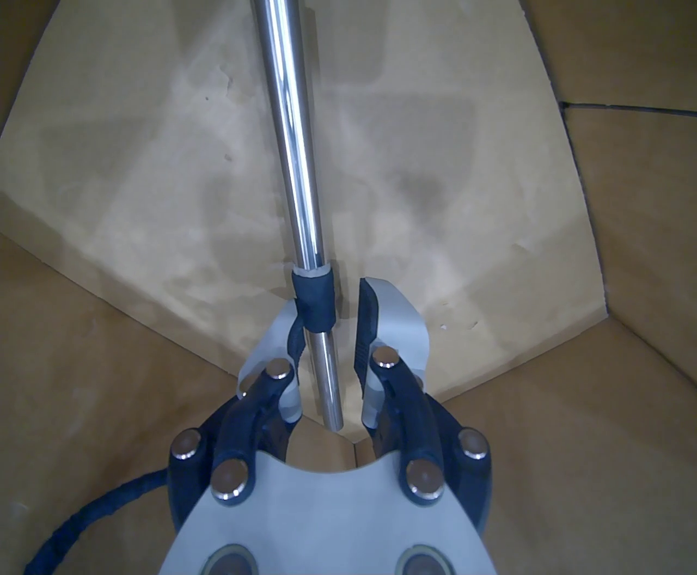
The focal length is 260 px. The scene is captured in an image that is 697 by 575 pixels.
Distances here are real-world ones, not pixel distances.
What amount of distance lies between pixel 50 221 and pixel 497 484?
28.1cm

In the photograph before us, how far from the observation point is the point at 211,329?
0.15 metres

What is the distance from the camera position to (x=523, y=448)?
161mm

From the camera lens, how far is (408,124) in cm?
10.3

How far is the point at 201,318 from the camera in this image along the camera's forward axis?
15.0 centimetres

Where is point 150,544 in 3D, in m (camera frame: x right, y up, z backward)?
(-0.080, -0.106, -0.104)

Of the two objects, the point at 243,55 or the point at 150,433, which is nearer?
the point at 243,55

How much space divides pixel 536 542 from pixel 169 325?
0.24 meters

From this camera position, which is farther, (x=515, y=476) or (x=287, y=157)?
(x=515, y=476)

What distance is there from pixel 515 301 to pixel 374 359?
0.404 ft

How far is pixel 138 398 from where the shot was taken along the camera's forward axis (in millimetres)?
129

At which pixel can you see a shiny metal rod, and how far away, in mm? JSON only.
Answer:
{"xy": [297, 135], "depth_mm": 82}

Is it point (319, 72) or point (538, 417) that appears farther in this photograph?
point (538, 417)

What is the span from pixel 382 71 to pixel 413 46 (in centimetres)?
1.4

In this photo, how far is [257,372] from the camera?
3.47 inches

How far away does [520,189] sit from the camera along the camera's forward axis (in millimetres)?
120

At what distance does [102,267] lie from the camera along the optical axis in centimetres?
12.8

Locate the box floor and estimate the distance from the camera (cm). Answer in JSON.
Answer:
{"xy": [436, 179], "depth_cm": 11.6}

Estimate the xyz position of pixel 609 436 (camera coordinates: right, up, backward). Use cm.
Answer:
(15.2, -8.2, -13.7)
